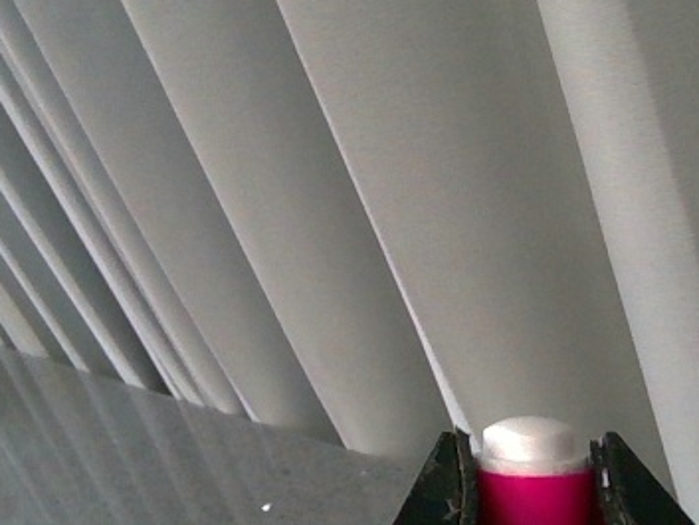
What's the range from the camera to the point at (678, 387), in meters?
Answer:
Roughly 0.337 m from the viewpoint.
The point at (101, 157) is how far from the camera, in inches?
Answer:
Approximately 24.6 in.
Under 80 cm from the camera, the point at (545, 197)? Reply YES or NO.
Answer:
YES
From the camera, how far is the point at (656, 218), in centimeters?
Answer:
That's 29.6 cm.
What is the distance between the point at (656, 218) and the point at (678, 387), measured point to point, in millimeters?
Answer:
About 88 mm, straight-line.
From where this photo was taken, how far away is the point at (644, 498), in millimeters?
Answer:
It's about 79 mm away.
